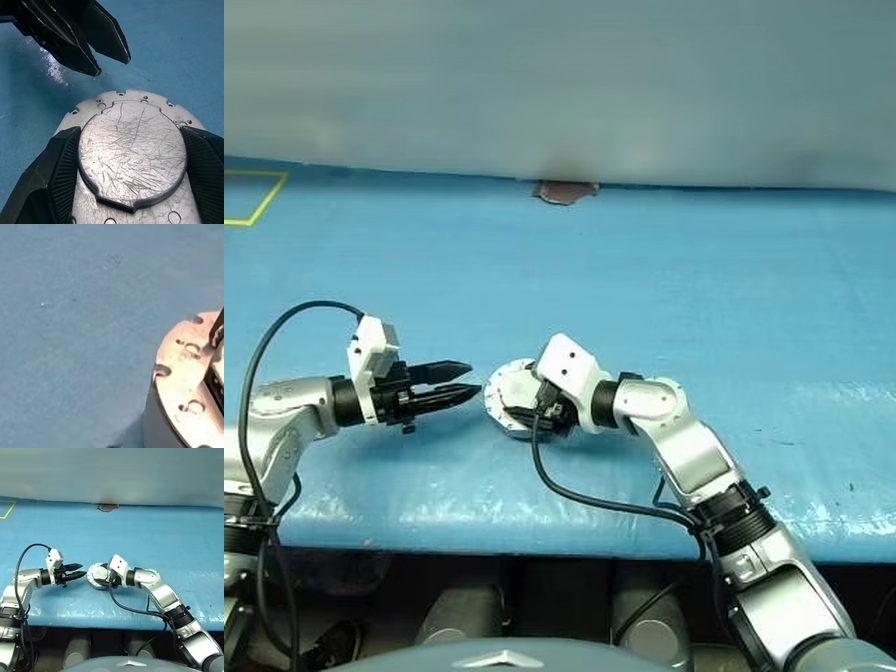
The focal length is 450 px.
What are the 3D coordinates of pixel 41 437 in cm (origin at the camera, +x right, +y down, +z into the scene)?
(-2.6, 3.8, 16.6)

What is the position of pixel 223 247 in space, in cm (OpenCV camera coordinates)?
(7.8, -6.1, 31.2)

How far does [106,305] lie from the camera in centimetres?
24.0

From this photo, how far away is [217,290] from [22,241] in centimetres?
12.1

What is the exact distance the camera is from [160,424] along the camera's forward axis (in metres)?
0.133

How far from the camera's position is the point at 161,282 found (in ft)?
0.868

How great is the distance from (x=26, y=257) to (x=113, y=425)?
5.24 inches

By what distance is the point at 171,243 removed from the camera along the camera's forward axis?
0.304 metres

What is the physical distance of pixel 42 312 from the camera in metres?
0.228

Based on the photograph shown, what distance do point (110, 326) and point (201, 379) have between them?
8.9 centimetres

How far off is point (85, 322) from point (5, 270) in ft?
0.198

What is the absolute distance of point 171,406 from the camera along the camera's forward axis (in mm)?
132

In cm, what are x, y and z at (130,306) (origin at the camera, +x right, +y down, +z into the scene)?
(1.1, -1.5, 24.2)

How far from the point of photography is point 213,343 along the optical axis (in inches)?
6.02

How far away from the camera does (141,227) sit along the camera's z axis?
318 mm

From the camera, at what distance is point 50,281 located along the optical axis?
0.252 m
